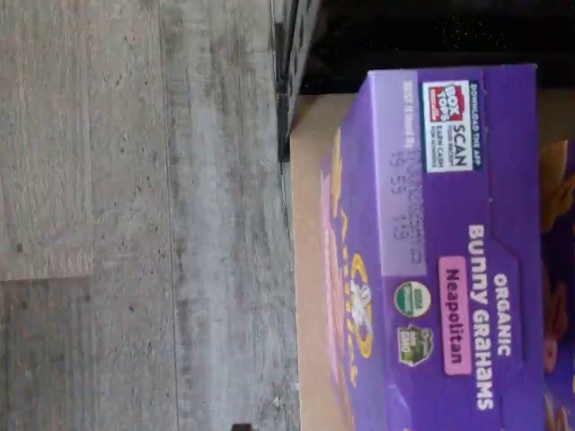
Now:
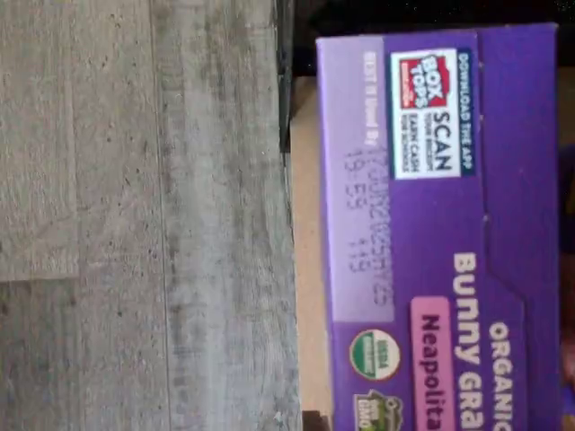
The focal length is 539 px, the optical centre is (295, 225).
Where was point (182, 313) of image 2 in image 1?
[189, 308]
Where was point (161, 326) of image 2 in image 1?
[169, 319]
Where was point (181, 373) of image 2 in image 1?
[188, 363]
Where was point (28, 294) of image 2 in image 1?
[46, 291]
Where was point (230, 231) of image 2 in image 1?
[232, 233]
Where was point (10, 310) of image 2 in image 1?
[29, 305]
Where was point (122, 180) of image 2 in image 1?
[134, 186]
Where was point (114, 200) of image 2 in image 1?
[126, 205]
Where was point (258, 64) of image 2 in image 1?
[257, 83]
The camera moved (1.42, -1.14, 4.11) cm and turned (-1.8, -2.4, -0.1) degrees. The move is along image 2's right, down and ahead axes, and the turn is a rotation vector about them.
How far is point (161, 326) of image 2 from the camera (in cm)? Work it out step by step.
Match in image 1: (169, 319)
Lens distortion: small
Without the rotation = (169, 319) rotated by (1.8, 2.4, 0.1) degrees = (193, 301)
Shift in x = 193 - 161 = 32 px
Pixels from centre = 193 - 295 = -102 px
Depth = (focal length · move right - pixels from centre · move ahead) / shift = (539 · 1.42 - (-102) · 4.11) / 32 = (765.38 - (-419.22)) / 32 = 1184.6 / 32 = 37.0 cm
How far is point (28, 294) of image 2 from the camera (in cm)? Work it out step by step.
Match in image 1: (46, 291)
Lens distortion: small
Without the rotation = (46, 291) rotated by (1.8, 2.4, 0.1) degrees = (74, 272)
Shift in x = 74 - 28 = 46 px
Pixels from centre = 74 - 295 = -221 px
Depth = (focal length · move right - pixels from centre · move ahead) / shift = (539 · 1.42 - (-221) · 4.11) / 46 = (765.38 - (-908.31)) / 46 = 1673.69 / 46 = 36.4 cm
